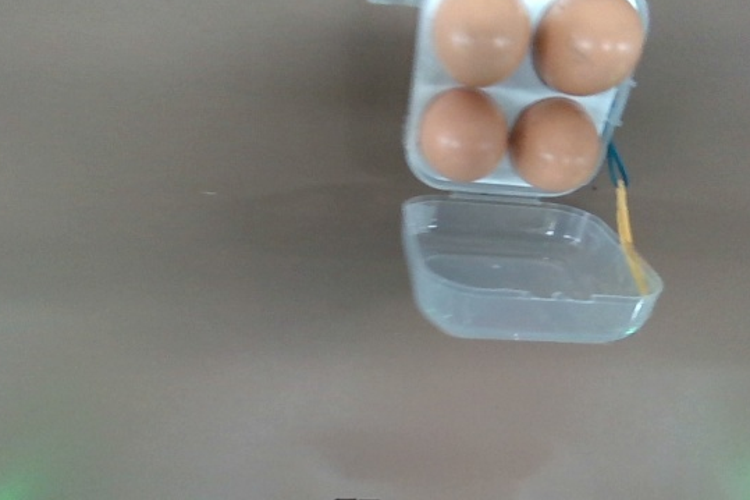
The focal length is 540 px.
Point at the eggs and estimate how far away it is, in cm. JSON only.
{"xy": [483, 32], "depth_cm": 21.0}
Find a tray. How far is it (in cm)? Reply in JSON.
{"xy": [420, 119], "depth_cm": 24.9}
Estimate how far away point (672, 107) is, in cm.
29.3
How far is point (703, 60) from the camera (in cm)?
27.9
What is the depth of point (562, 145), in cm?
24.3
